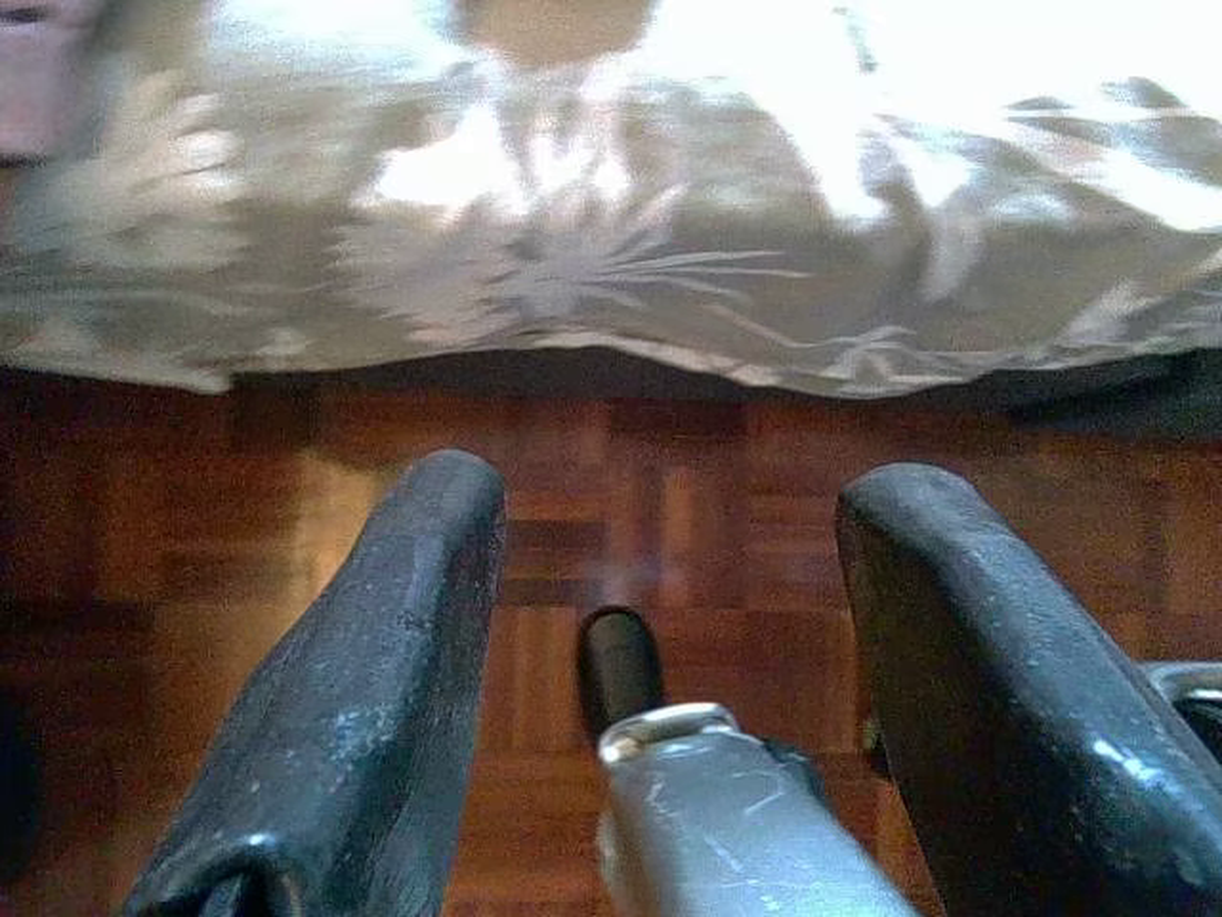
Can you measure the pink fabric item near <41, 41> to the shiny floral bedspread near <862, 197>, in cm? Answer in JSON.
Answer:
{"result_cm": 27}
